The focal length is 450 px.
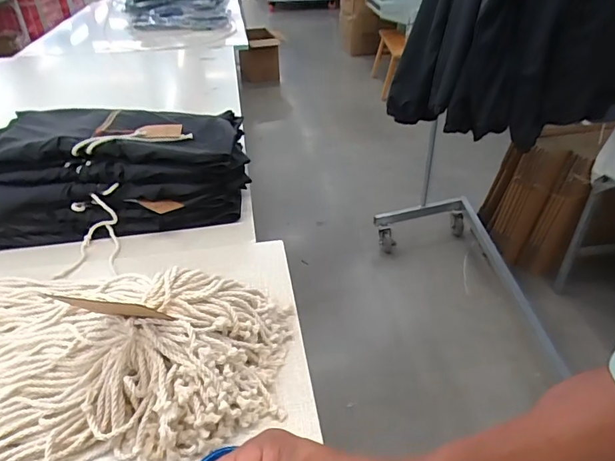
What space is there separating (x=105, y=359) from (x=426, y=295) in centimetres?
161.0

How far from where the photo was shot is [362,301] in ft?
6.21

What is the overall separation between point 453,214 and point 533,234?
16.49 inches

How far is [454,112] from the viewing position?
1.17 m

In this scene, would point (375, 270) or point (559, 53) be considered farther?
point (375, 270)

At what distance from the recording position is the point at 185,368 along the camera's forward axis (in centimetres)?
56.0

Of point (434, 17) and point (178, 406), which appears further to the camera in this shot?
point (434, 17)

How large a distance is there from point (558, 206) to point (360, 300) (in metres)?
0.85

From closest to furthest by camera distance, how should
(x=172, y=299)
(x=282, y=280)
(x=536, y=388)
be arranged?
(x=172, y=299) → (x=282, y=280) → (x=536, y=388)

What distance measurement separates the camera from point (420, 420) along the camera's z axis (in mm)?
1346

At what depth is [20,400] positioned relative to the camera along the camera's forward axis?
566 millimetres

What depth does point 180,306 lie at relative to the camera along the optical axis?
0.61 m

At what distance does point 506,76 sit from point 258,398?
3.008 ft

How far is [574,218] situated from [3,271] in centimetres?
182.6

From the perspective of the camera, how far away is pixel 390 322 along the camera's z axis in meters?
1.86

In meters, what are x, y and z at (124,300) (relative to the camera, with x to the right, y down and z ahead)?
(-0.264, 0.100, 0.635)

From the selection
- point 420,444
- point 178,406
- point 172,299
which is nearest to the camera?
point 178,406

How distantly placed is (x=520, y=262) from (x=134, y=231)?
160.4cm

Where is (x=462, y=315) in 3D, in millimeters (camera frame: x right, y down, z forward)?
(663, 364, 1918)

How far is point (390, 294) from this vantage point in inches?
77.15

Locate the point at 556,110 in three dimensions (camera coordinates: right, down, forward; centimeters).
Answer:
(61.7, -29.9, 111.9)

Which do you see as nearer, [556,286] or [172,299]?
[172,299]

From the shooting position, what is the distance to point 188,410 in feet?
1.82
